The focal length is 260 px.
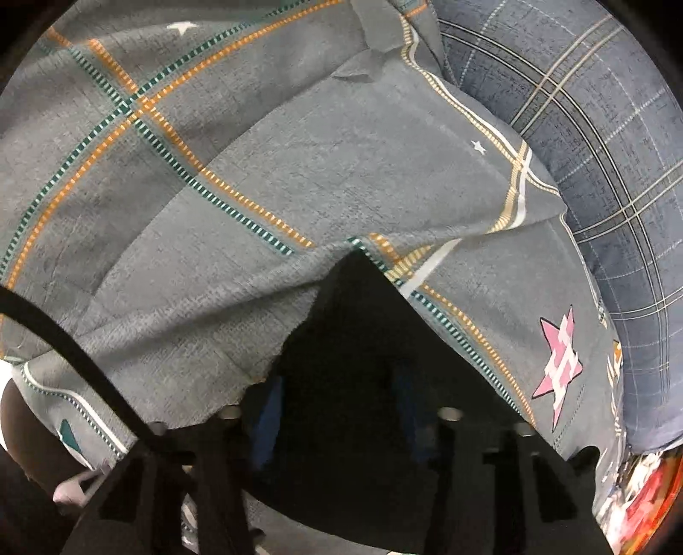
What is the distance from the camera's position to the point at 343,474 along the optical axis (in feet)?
0.383

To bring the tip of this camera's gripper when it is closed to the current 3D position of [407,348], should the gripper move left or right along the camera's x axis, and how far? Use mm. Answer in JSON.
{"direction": "right", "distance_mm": 34}

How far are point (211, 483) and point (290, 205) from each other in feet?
0.418

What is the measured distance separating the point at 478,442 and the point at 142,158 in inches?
7.60

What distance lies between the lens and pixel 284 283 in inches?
4.75

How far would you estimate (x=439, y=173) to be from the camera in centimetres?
15.0

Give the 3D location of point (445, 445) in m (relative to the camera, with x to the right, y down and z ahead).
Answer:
(0.032, 0.046, 0.066)

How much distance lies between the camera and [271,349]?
0.127 m

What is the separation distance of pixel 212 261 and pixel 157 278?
0.034 meters

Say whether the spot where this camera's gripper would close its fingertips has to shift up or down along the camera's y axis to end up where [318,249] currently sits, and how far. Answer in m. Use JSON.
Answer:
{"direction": "up", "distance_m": 0.058}

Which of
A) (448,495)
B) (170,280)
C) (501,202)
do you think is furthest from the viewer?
(501,202)

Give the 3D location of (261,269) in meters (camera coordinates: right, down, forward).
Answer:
(-0.039, -0.012, 0.127)

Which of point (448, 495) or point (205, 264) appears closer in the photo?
point (448, 495)

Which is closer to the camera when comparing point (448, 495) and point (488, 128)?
point (448, 495)

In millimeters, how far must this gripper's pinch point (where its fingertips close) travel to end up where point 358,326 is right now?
21

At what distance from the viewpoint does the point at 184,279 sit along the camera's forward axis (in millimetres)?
117

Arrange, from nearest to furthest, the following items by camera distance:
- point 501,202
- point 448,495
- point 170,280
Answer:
point 448,495 → point 170,280 → point 501,202

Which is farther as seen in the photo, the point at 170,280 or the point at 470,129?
the point at 470,129

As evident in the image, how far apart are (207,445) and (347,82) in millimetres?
219

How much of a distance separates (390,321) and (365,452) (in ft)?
0.236

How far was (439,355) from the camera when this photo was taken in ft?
0.448

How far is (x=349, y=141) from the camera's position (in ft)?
0.465

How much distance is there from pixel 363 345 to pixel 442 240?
7.5cm

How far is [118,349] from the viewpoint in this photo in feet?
0.336

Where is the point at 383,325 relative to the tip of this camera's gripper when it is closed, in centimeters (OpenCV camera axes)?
(2.2, -2.0, 0.5)

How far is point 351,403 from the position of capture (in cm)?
12.4

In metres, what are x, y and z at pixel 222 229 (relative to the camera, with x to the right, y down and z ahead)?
(-0.062, -0.033, 0.125)
